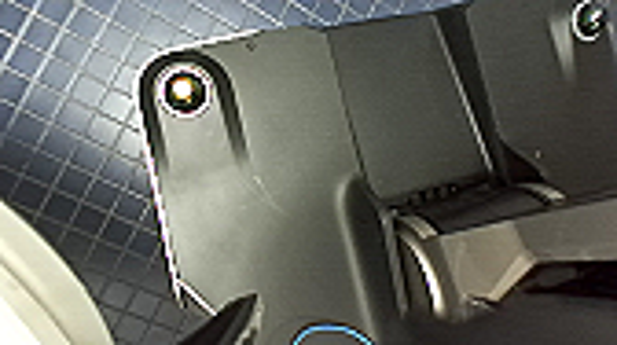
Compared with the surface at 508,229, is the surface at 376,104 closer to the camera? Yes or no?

No.

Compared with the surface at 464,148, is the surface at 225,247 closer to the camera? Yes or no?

Yes.

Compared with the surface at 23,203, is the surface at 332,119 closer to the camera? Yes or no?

Yes.

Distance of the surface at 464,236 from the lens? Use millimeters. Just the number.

269

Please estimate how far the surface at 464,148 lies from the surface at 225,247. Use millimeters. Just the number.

333

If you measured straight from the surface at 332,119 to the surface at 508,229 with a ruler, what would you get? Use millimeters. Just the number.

217

